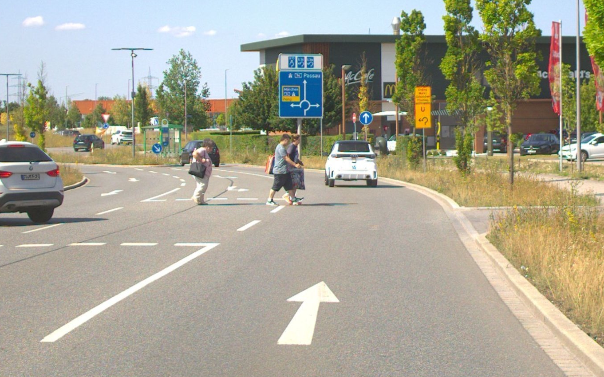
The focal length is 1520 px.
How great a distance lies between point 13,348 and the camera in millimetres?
11042

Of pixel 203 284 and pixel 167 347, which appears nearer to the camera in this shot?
pixel 167 347

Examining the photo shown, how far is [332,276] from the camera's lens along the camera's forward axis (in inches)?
658

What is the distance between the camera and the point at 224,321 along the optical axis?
1261cm

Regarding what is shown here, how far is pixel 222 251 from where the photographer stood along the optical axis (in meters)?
20.2

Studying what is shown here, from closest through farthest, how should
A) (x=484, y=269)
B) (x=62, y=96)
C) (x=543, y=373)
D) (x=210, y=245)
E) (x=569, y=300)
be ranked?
(x=543, y=373) < (x=569, y=300) < (x=484, y=269) < (x=210, y=245) < (x=62, y=96)

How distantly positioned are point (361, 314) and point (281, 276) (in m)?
3.64

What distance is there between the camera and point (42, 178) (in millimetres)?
27357

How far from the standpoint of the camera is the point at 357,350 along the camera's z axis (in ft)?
35.6

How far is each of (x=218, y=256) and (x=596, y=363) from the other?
998cm

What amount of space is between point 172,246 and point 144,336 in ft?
31.4

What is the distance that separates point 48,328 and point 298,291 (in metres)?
3.50

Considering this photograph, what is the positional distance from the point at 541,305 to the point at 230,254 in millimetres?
6906

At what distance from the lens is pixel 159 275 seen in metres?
16.7

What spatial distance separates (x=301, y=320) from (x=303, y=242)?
9363 mm

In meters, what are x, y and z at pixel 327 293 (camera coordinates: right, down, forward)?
(0.25, 1.02, 14.80)

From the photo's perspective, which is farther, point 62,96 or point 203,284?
point 62,96

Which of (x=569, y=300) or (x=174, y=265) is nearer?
(x=569, y=300)

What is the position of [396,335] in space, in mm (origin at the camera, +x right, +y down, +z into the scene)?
(732, 1122, 11743)

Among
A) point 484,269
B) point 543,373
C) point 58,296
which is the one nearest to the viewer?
point 543,373

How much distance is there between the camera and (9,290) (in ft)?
49.1

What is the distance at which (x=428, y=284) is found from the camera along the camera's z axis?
626 inches

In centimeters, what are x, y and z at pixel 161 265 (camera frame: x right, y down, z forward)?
(-165, 89, 1792)
